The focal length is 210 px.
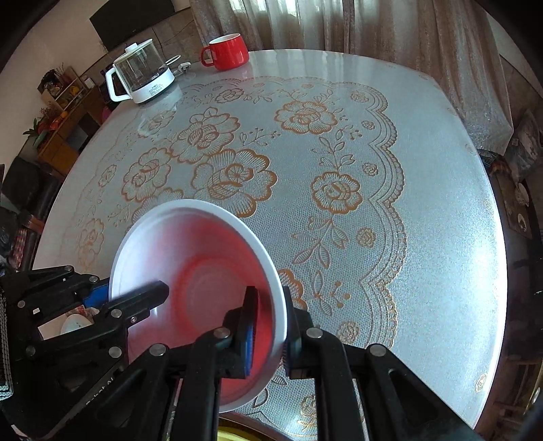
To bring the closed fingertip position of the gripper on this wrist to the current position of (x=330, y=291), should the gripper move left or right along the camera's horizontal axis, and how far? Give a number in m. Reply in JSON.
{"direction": "right", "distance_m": 0.053}

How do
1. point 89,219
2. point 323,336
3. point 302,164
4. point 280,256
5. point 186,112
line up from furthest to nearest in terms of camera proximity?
point 186,112, point 89,219, point 302,164, point 280,256, point 323,336

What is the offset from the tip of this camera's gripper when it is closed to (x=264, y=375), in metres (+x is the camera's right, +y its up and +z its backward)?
(-0.002, -0.025, 0.050)

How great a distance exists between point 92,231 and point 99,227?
0.021 metres

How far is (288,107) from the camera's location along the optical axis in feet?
0.899

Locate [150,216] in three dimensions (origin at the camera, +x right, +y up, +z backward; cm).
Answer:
(-7.4, 1.3, -11.7)

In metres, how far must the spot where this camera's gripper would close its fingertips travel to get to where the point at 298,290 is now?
0.057

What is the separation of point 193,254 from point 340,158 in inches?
7.56

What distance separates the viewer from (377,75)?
29.5cm

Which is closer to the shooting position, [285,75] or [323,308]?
[323,308]

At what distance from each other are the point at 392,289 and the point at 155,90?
0.611 m

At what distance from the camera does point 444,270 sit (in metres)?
0.156

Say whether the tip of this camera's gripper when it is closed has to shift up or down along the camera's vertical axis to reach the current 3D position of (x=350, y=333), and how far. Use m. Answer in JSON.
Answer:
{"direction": "down", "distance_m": 0.047}

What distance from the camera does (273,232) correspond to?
0.204 meters

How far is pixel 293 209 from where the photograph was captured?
0.686ft

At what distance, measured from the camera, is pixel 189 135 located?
287mm

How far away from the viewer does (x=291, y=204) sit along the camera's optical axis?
212mm

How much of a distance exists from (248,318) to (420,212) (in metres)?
0.212

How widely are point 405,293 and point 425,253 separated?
49 mm

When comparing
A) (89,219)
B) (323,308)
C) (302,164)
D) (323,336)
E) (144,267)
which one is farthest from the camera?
(89,219)

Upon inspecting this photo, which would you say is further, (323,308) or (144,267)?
(323,308)

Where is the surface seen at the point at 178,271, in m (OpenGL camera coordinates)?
(-0.064, -0.025, -0.138)

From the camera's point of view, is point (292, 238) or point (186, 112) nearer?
point (292, 238)

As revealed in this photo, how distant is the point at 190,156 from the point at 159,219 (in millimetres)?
184

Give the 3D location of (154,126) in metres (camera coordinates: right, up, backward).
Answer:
(-0.226, 0.220, -0.327)

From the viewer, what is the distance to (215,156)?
0.841 ft

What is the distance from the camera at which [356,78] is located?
29.2 centimetres
